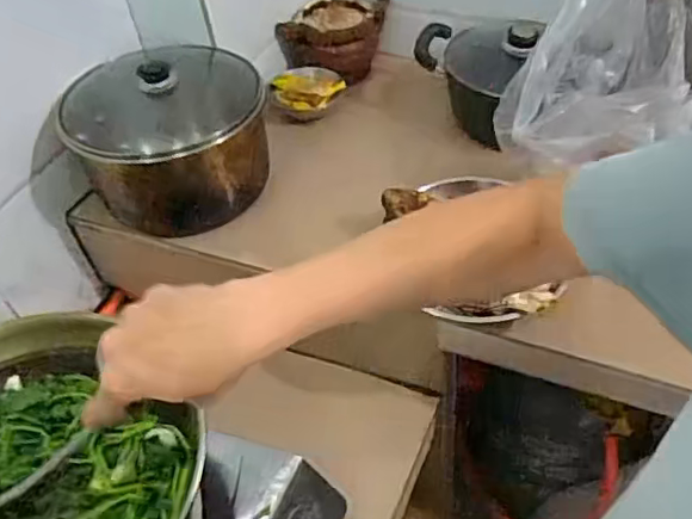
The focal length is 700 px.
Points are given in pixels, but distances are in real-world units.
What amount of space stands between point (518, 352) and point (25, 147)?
0.599 metres

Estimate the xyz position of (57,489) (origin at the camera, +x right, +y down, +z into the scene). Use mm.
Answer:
(-257, 207, 665)

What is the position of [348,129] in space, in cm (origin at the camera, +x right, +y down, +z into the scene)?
(0.5, -18.1, 97.6)

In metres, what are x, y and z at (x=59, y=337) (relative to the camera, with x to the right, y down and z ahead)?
(-0.267, 0.073, 0.692)

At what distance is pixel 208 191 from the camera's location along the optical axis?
0.831m

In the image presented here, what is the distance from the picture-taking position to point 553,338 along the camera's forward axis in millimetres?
714

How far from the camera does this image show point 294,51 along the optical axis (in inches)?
40.20

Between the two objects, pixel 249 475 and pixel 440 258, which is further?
pixel 249 475

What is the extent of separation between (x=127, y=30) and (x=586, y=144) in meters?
0.581

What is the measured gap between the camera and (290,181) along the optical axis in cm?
90.1

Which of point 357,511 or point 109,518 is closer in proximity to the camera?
point 109,518

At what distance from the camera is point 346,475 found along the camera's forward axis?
33.23 inches

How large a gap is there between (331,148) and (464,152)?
0.600 feet

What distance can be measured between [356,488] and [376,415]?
0.088 metres

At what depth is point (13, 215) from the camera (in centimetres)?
84.6

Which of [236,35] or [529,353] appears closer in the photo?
[529,353]

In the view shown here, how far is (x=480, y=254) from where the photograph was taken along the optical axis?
424 mm

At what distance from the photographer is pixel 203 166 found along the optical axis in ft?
2.648

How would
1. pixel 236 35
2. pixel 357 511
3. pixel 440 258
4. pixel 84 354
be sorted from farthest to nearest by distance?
1. pixel 236 35
2. pixel 357 511
3. pixel 84 354
4. pixel 440 258

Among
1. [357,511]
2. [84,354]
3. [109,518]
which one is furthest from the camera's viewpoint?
[357,511]

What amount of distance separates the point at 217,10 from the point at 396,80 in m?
0.266

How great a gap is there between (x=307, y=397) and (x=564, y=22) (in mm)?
538

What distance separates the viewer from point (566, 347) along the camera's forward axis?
0.715 m
